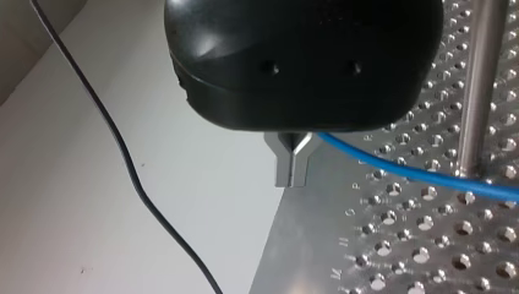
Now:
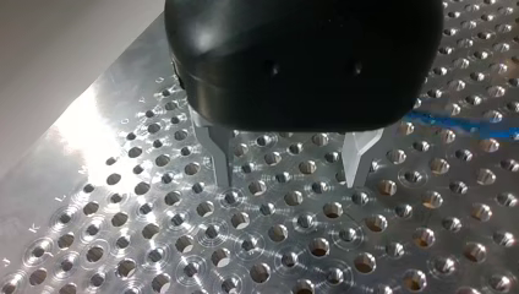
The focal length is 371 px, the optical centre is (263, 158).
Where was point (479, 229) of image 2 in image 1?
out of view
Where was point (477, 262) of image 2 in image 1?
out of view
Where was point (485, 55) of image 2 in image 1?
out of view
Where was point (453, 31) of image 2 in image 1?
out of view
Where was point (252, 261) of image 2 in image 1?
out of view
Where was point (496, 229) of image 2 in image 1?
out of view
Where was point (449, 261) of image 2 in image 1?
out of view
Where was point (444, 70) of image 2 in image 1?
out of view
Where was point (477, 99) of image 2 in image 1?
out of view
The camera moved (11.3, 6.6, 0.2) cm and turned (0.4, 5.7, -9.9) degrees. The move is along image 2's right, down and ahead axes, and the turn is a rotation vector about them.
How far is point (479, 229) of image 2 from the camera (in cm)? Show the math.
Same point in image 1: out of view, so can't triangulate
Estimated depth ≈ 16.1 cm
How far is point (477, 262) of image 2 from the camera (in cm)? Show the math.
Same point in image 1: out of view, so can't triangulate
Estimated depth ≈ 15.3 cm
